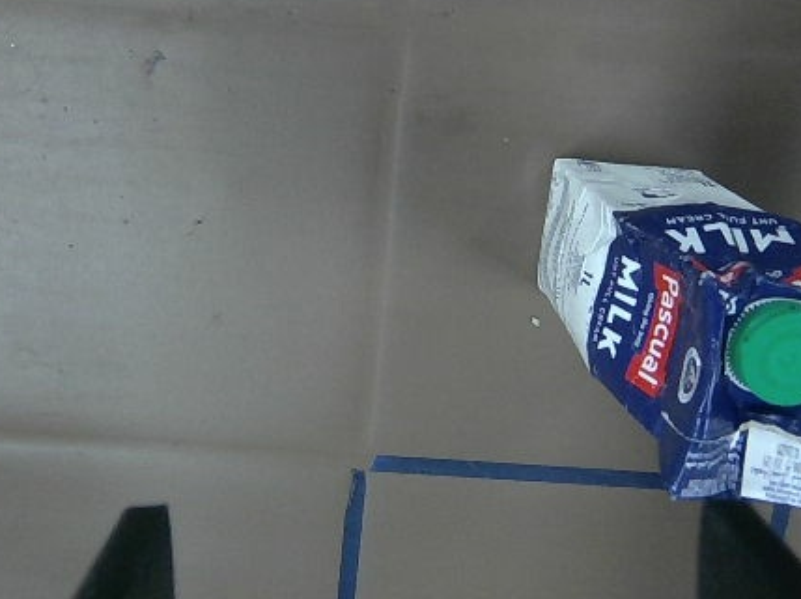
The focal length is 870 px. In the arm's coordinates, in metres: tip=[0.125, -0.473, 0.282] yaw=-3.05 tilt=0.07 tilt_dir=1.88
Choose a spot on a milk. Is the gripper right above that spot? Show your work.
Milk: at (708, 344)
Spot straight below the gripper: (385, 234)
Error right in the picture ≈ 0.090 m
Error up in the picture ≈ 0.001 m
Picture right, in the arm's axes = (cos(yaw), sin(yaw)) = (cos(-3.05), sin(-3.05)) = (-0.996, -0.091)
Picture up, in the arm's axes = (-sin(yaw), cos(yaw)) = (0.091, -0.996)
Move = error right * picture right + error up * picture up = 0.090 * (-0.996, -0.091) + 0.001 * (0.091, -0.996) = (-0.090, -0.009) m
Target = tip + move = (0.125, -0.473) + (-0.090, -0.009) = (0.035, -0.482) m
Length of the move = sqrt((-0.090)^2 + (-0.009)^2) = 0.090 m
Lined up (within 0.02 m)? 0.090 >= 0.02, so no
